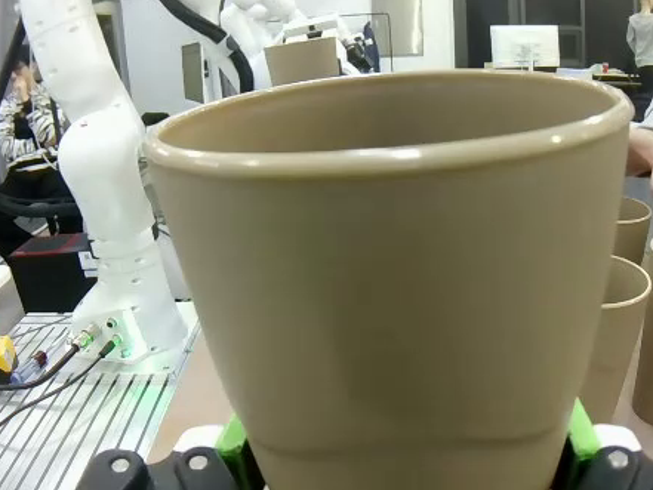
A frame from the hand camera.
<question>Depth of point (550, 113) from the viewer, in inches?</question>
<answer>3.5 in.</answer>
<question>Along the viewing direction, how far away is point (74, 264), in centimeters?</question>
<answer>208.5 cm.</answer>
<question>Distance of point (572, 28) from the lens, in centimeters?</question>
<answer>505.8 cm.</answer>
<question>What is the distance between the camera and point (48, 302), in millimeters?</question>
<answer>2123 mm.</answer>
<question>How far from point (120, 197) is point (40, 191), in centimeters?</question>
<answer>251.6 cm.</answer>
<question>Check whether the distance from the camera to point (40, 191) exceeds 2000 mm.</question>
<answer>Yep.</answer>
